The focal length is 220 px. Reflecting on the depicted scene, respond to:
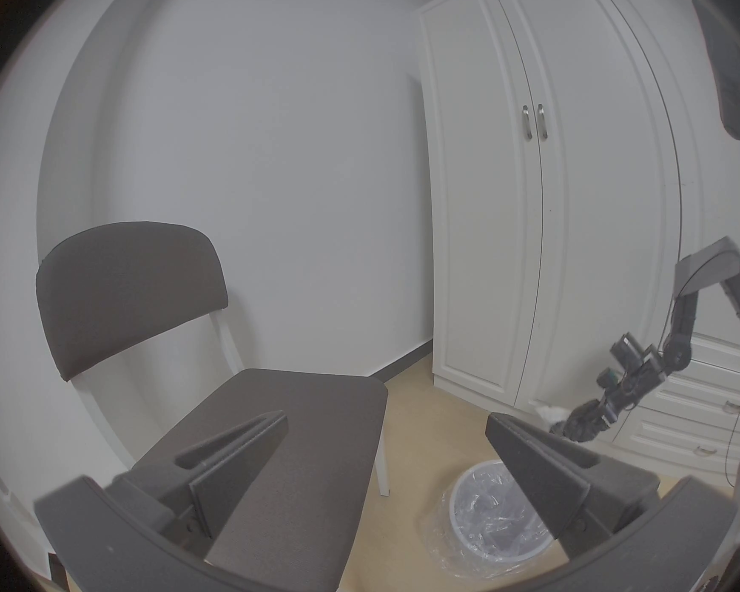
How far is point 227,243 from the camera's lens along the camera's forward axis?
0.565 metres

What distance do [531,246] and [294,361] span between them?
87.0 cm

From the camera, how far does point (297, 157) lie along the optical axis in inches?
25.32

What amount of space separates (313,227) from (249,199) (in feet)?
0.740

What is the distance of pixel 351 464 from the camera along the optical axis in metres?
0.240

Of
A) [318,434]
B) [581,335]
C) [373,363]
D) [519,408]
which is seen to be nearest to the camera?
[318,434]

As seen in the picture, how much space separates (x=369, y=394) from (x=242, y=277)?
0.501 metres

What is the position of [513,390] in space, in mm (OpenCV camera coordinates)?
(533, 349, 671)

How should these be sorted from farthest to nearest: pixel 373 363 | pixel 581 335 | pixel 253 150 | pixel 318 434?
pixel 373 363
pixel 253 150
pixel 581 335
pixel 318 434

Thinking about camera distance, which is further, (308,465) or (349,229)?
(349,229)

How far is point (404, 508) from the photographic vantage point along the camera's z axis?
457mm

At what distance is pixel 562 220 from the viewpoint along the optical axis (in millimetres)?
460

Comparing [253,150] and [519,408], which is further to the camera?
[519,408]

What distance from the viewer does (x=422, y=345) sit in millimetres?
1239

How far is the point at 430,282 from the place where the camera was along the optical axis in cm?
120.2

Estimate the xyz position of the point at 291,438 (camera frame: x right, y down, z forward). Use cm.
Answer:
(-12.2, 21.2, 28.4)

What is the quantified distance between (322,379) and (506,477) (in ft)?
1.570

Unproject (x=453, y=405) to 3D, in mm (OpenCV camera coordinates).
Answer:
(366, 483, 863)

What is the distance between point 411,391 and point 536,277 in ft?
2.428

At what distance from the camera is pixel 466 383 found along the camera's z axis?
32.95 inches

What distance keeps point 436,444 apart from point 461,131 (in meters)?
1.118

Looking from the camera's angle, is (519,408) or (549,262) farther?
(519,408)

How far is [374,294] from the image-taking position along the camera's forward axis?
94.8cm
